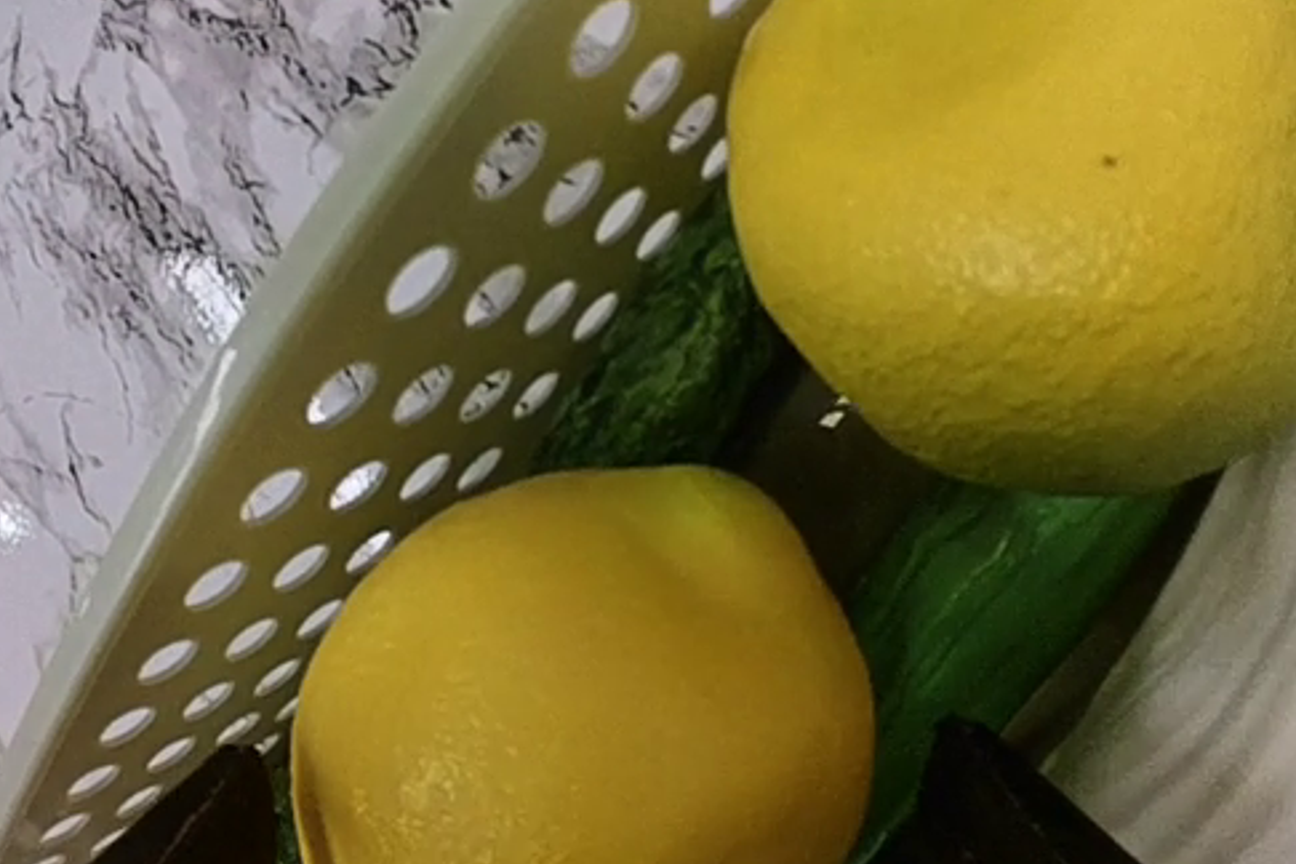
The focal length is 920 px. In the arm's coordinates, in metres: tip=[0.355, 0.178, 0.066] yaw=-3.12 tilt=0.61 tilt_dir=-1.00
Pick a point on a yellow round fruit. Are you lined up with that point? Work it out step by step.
Yellow round fruit: at (1068, 113)
Going straight down, the gripper lands at: (591, 798)
Offset right in the image: about 0.045 m
Offset up in the image: about 0.064 m
Image right, in the arm's axes = (cos(yaw), sin(yaw)) = (cos(-3.12), sin(-3.12)) = (-1.000, -0.022)
Image up, in the arm's axes = (-sin(yaw), cos(yaw)) = (0.022, -1.000)
Move = offset right * image right + offset up * image up = 0.045 * (-1.000, -0.022) + 0.064 * (0.022, -1.000) = (-0.044, -0.065) m
Target = tip + move = (0.355, 0.178) + (-0.044, -0.065) = (0.311, 0.113) m
Length of the move = sqrt((-0.044)^2 + (-0.065)^2) = 0.078 m
Lined up (within 0.02 m)? 0.078 >= 0.02, so no
